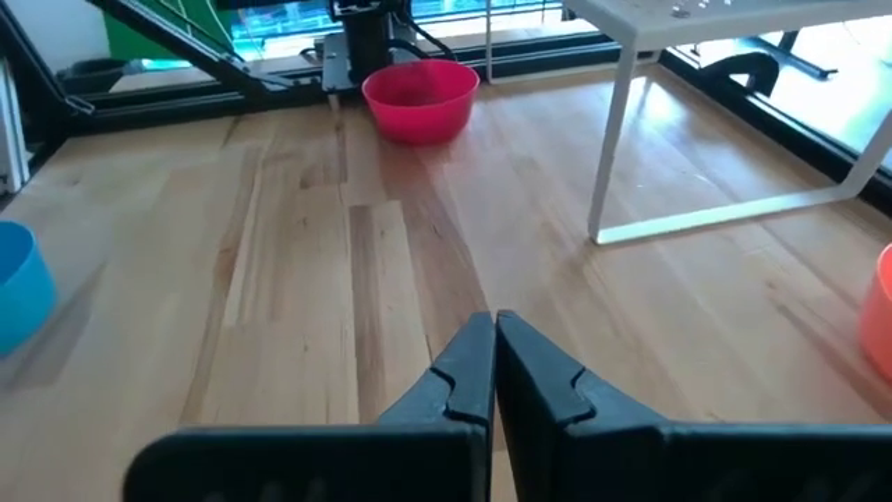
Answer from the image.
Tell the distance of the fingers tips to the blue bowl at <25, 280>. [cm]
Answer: 33.8
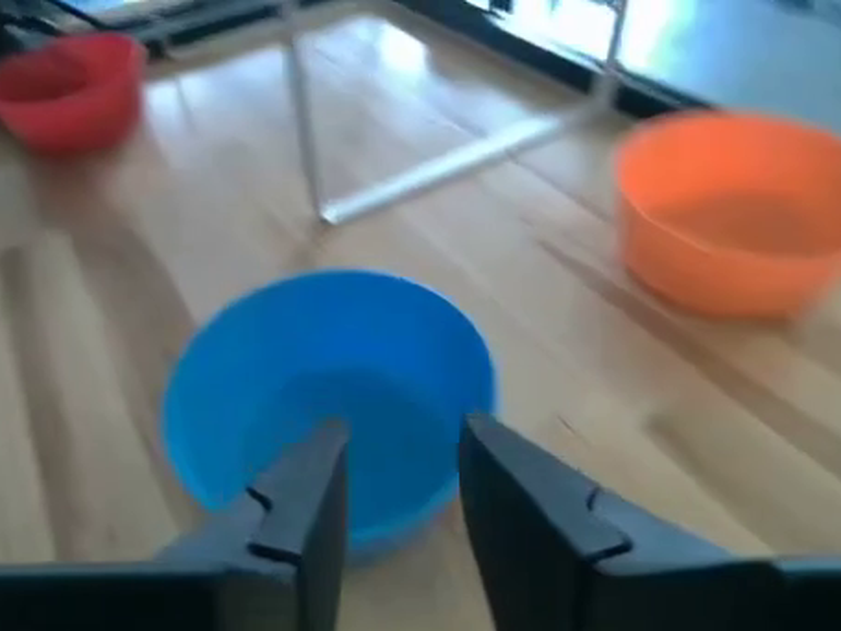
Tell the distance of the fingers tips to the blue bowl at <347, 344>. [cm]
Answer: 16.5
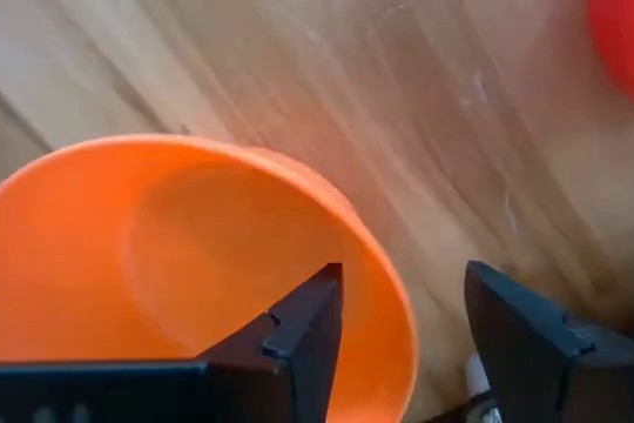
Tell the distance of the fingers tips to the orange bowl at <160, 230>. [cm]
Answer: 9.6
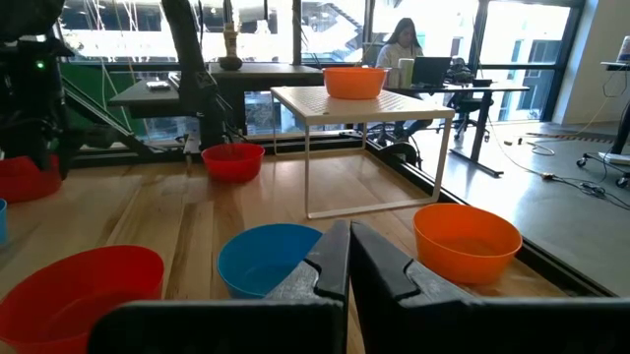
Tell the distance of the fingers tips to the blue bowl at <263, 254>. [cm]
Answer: 28.3
